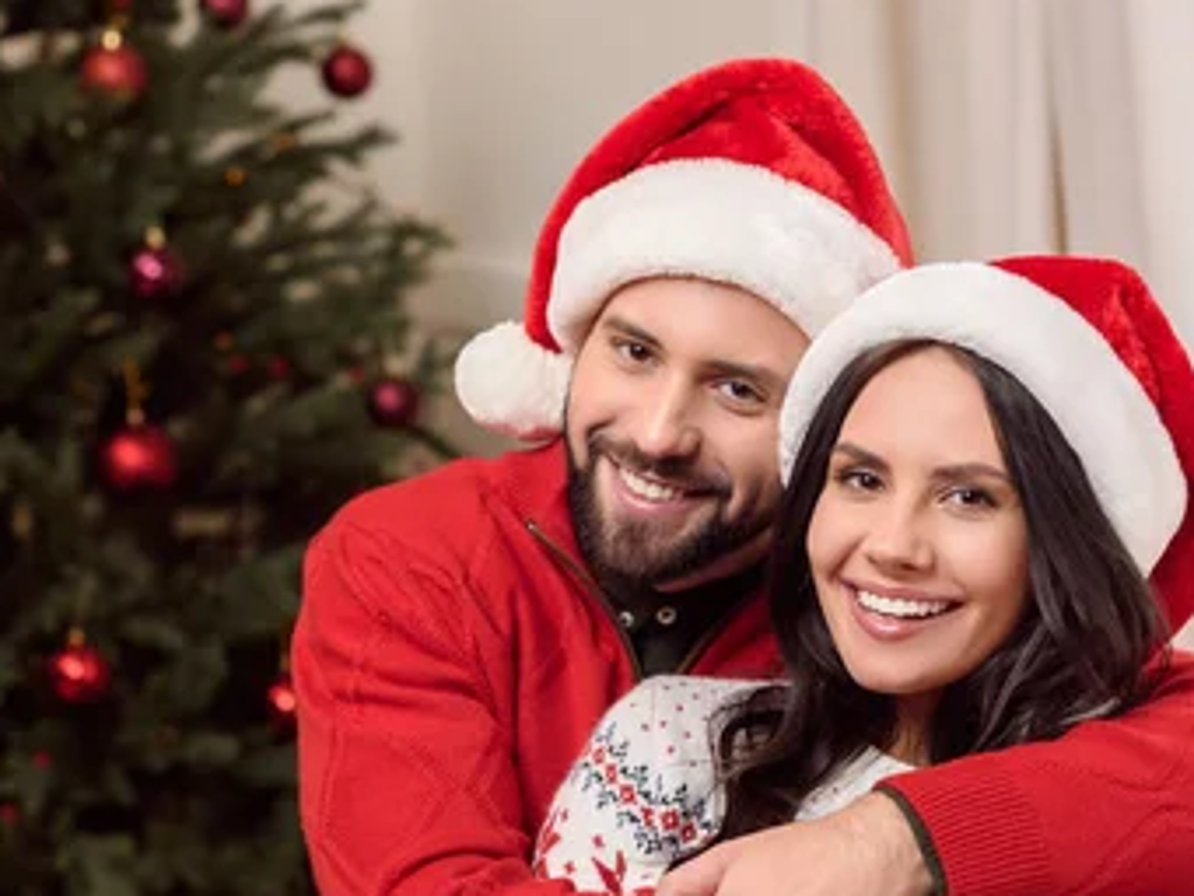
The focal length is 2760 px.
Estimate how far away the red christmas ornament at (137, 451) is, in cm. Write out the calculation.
Edges: (98, 456), (177, 457)
Physical span ≈ 9.5 cm
Span in pixels = √((177 - 98)² + (457 - 456)²) = 79 px
Depth = focal length × physical span / span in pixels = 2760 × 9.5 / 79 = 331.9 cm
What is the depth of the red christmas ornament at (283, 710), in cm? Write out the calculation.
Edges: (278, 676), (289, 737)
Physical span ≈ 7.8 cm
Span in pixels = √((289 - 278)² + (737 - 676)²) = 62 px
Depth = focal length × physical span / span in pixels = 2760 × 7.8 / 62 = 347.2 cm
